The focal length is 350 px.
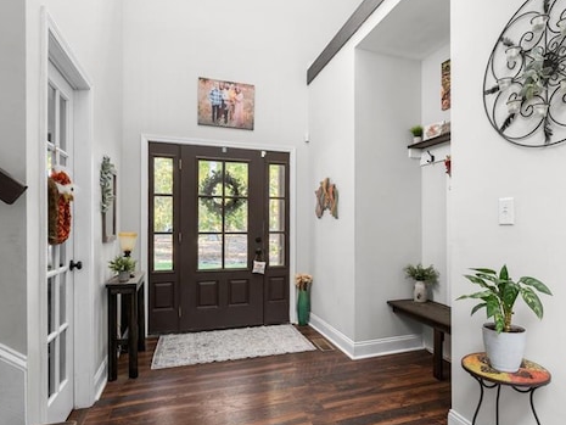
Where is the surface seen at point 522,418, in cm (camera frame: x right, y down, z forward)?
(112, 96, 152)

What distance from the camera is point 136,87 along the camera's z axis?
13.2 ft

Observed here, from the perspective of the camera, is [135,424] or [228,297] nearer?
[135,424]

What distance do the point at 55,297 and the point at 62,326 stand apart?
0.26 metres

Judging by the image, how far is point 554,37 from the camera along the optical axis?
143 centimetres

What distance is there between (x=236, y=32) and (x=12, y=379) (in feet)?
13.3

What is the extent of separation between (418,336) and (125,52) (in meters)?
4.24

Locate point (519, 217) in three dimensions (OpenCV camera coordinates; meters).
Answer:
(1.11, 0.02, 1.57)

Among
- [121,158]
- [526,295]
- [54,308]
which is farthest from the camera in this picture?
[121,158]

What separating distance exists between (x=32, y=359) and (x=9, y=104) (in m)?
1.02

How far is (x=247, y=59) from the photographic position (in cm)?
435

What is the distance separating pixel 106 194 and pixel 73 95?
0.75 meters

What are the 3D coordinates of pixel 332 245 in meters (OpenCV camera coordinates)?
(0.53, 0.35, 3.65)

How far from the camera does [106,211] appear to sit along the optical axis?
2.94 metres

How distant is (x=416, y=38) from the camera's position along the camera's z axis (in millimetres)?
2994

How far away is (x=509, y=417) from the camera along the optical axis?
159 centimetres

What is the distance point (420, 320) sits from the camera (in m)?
2.76

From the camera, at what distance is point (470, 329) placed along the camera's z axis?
184cm

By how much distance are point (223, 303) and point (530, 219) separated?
3.31 metres

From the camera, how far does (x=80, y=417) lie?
229 centimetres

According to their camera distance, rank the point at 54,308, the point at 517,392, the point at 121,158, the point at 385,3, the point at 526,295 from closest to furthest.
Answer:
the point at 526,295 → the point at 517,392 → the point at 54,308 → the point at 385,3 → the point at 121,158

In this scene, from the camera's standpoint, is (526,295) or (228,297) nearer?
(526,295)

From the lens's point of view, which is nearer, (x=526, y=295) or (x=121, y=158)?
(x=526, y=295)
